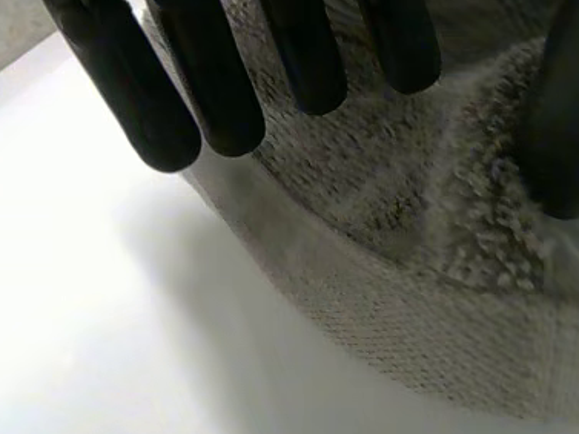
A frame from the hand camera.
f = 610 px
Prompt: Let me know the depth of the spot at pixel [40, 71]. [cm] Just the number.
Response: 49.4

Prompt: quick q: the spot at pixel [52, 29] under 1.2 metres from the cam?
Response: yes

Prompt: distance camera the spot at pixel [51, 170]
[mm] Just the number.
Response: 323

